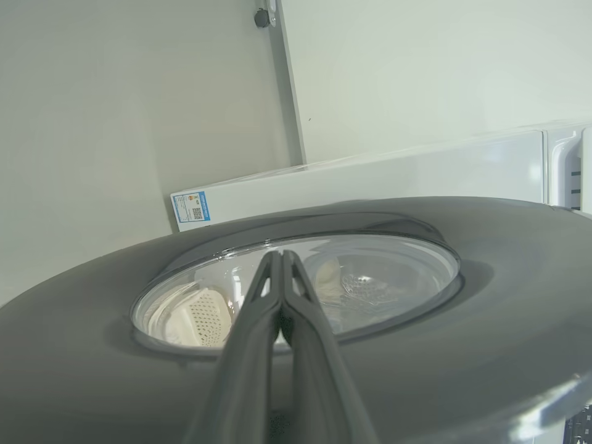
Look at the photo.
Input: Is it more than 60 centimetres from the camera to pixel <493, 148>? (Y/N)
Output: N
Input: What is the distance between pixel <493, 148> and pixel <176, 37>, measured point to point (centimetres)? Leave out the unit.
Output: 81.7
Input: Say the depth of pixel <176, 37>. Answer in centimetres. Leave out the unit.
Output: 79.0
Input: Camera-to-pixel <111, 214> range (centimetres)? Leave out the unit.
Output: 58.9
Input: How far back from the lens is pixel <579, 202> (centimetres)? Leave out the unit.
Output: 35.5
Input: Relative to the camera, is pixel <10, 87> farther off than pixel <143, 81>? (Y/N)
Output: N
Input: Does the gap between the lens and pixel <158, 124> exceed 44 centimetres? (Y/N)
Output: Y
